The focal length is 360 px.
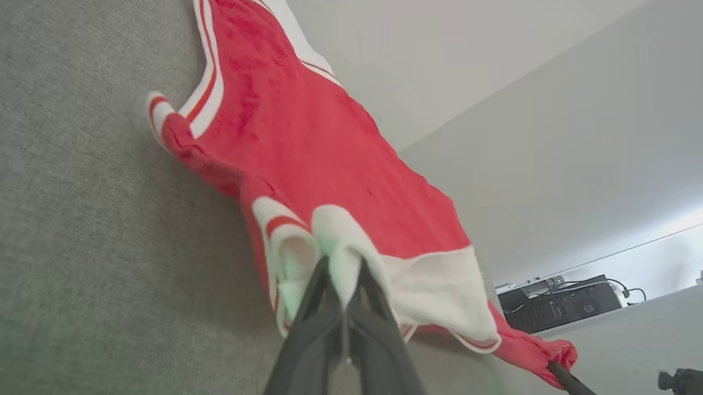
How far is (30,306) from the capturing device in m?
0.11

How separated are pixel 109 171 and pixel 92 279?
4.5 cm

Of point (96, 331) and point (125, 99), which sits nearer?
point (96, 331)

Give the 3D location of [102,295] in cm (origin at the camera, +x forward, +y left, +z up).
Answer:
(12.5, 8.9, -3.5)

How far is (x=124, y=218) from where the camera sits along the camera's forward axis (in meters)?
0.14

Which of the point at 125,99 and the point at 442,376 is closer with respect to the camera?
the point at 125,99

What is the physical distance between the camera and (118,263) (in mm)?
133

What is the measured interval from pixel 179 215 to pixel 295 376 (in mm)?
123

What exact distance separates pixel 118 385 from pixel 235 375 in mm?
47

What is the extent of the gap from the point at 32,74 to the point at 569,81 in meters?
0.77

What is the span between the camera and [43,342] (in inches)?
4.22

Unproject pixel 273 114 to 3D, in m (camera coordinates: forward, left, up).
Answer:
(0.243, 0.053, 0.057)

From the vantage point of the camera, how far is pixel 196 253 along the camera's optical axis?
16.0cm

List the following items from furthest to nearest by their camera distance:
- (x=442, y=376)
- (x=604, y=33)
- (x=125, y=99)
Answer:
1. (x=604, y=33)
2. (x=442, y=376)
3. (x=125, y=99)

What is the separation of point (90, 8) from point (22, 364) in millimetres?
162

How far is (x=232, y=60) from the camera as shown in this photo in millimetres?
242

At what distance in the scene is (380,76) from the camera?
2.153 feet

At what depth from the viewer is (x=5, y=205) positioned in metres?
0.11

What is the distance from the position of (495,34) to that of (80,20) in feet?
1.97

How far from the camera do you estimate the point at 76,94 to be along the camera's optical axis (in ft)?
0.48

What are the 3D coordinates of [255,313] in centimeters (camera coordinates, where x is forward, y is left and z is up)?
(17.2, 4.7, -5.6)

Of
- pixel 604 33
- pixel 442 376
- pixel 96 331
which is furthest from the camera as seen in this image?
pixel 604 33

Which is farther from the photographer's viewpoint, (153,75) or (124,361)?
(153,75)
